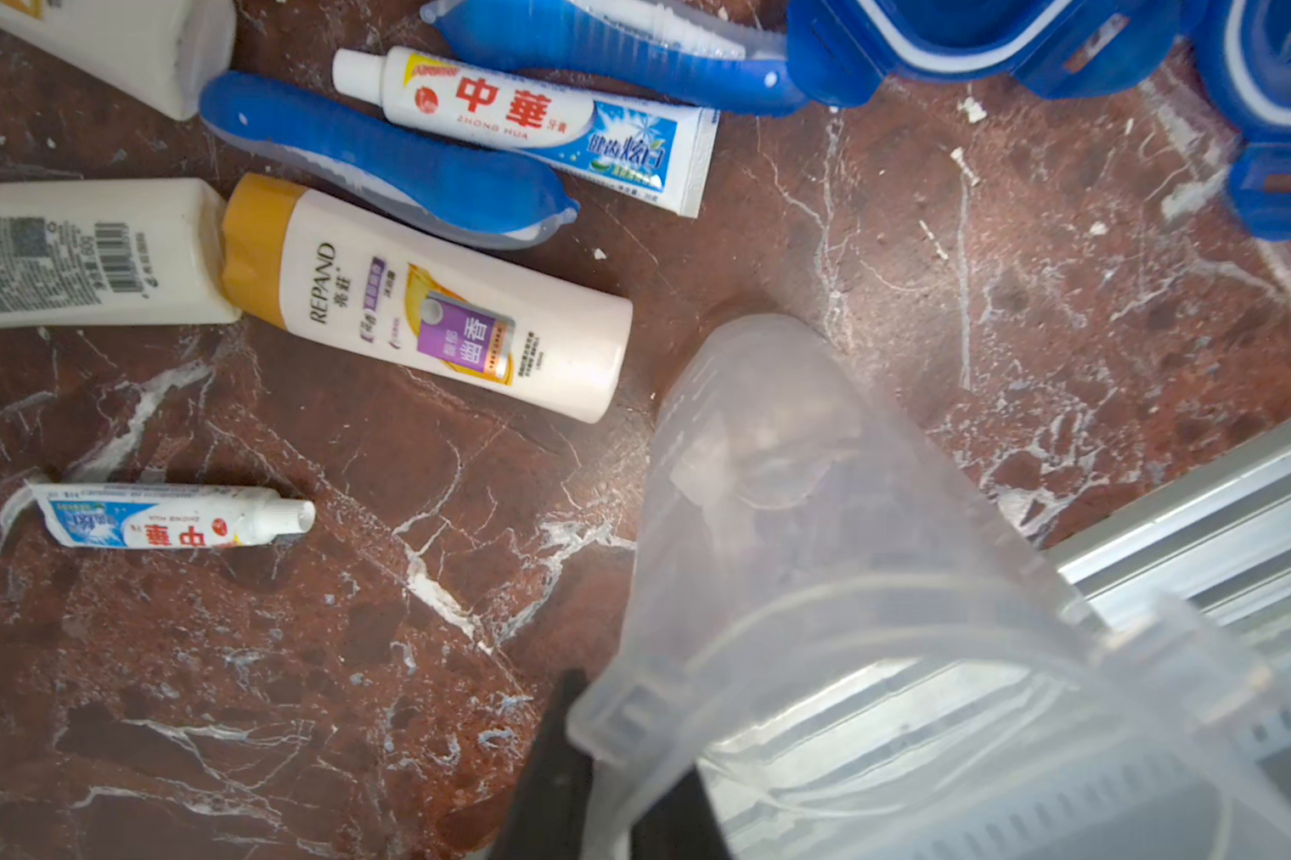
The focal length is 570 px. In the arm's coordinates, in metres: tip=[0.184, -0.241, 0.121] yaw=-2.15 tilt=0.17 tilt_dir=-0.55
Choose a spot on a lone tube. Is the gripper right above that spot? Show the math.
Lone tube: at (170, 524)
Where the gripper would land: (611, 427)
Error right in the picture ~ -0.157 m
Error up in the picture ~ -0.029 m
Picture right, in the arm's axes = (cos(yaw), sin(yaw)) = (cos(-2.15), sin(-2.15)) = (-0.547, -0.837)
Picture up, in the arm's axes = (-sin(yaw), cos(yaw)) = (0.837, -0.547)
Move = error right * picture right + error up * picture up = -0.157 * (-0.547, -0.837) + (-0.029) * (0.837, -0.547) = (0.062, 0.147) m
New position = tip + move = (0.184, -0.241) + (0.062, 0.147) = (0.246, -0.094) m
Distance to move = sqrt(0.062**2 + 0.147**2) = 0.160 m
Lined up (within 0.02 m)? 0.160 >= 0.02, so no
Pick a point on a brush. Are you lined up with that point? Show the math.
Brush: at (380, 163)
Where the gripper would land: (611, 427)
Error right in the picture ~ -0.066 m
Error up in the picture ~ 0.084 m
Picture right, in the arm's axes = (cos(yaw), sin(yaw)) = (cos(-2.15), sin(-2.15)) = (-0.547, -0.837)
Picture up, in the arm's axes = (-sin(yaw), cos(yaw)) = (0.837, -0.547)
Move = error right * picture right + error up * picture up = -0.066 * (-0.547, -0.837) + 0.084 * (0.837, -0.547) = (0.106, 0.009) m
New position = tip + move = (0.184, -0.241) + (0.106, 0.009) = (0.290, -0.232) m
Distance to move = sqrt(0.106**2 + 0.009**2) = 0.106 m
Lined up (within 0.02 m)? 0.106 >= 0.02, so no
